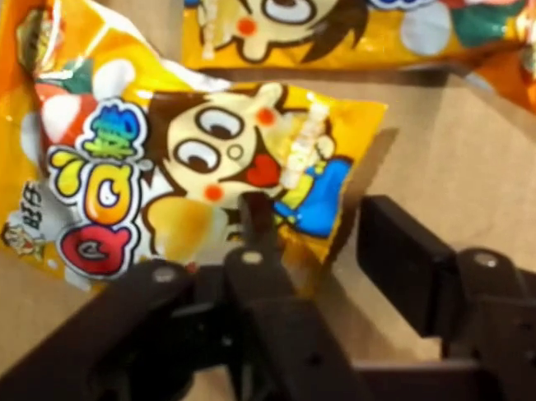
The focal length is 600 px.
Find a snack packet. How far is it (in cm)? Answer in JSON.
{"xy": [125, 144], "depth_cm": 17.2}
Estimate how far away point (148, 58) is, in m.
0.170
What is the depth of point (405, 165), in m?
0.166
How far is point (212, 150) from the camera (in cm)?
16.7
